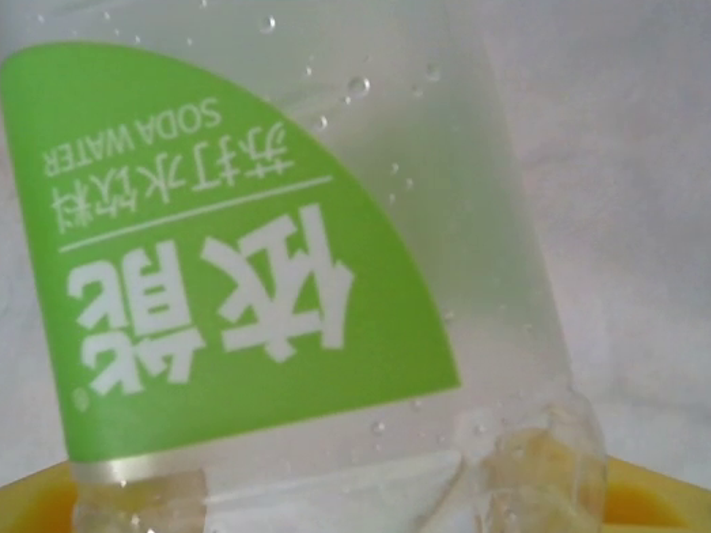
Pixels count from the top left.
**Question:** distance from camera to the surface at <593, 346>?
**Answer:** Around 23.1 cm

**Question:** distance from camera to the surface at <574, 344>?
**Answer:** Around 23.4 cm

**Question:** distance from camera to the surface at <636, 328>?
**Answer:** Around 22.7 cm

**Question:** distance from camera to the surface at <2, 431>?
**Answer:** Around 33.6 cm

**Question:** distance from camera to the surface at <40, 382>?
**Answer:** Around 33.5 cm

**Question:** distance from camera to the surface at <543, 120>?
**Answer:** Around 26.4 cm

